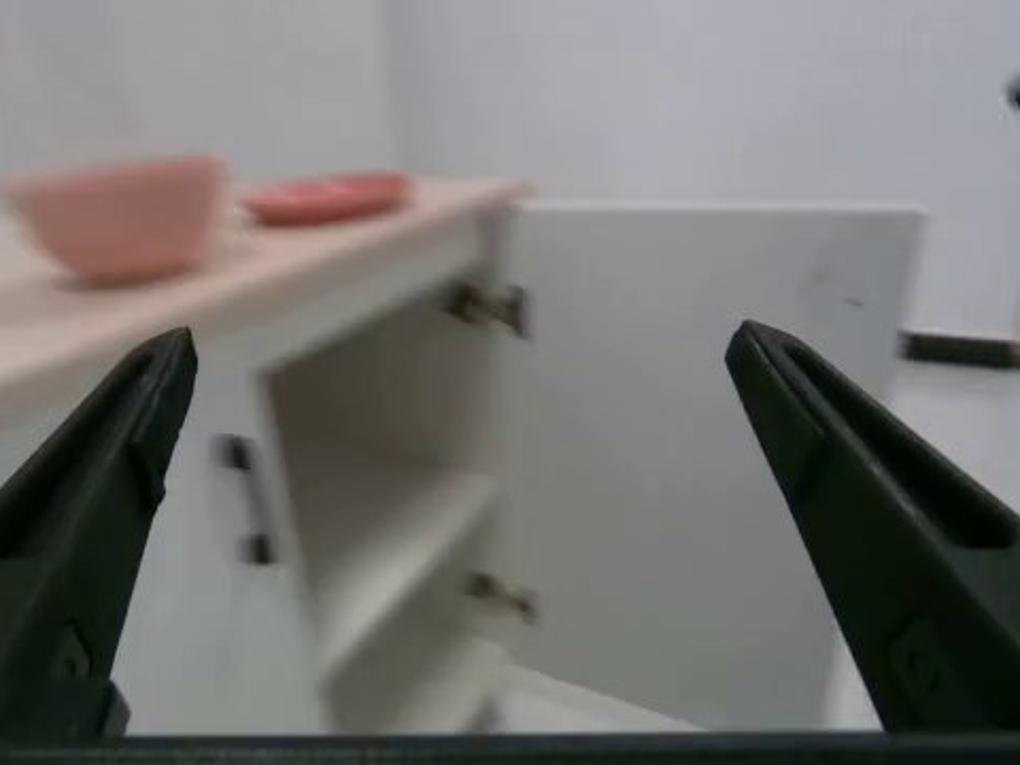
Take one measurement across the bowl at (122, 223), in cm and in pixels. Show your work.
Physical size ≈ 12.3 cm
Edges: (32, 235), (217, 211)
Size in the image = √((217 - 32)² + (235 - 211)²) = 187 px
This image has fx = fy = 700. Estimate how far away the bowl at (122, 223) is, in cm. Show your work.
Depth = focal length · physical size / size in the image = 700 · 12.3 / 187 = 46.0 cm
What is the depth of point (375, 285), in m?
0.62
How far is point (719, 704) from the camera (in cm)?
87.7
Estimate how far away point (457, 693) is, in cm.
92.1
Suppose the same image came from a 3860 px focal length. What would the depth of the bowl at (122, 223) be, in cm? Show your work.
Depth = focal length · physical size / size in the image = 3860 · 12.3 / 187 = 253.9 cm
